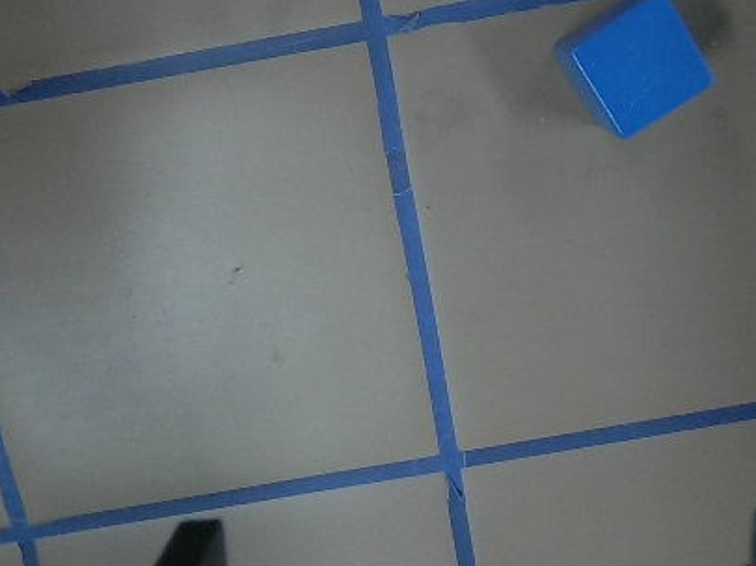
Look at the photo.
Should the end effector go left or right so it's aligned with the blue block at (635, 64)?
Right.
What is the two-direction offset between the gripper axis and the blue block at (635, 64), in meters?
Right 0.084 m, then up 0.102 m.
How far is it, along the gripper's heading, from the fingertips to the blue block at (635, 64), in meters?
0.241 m.
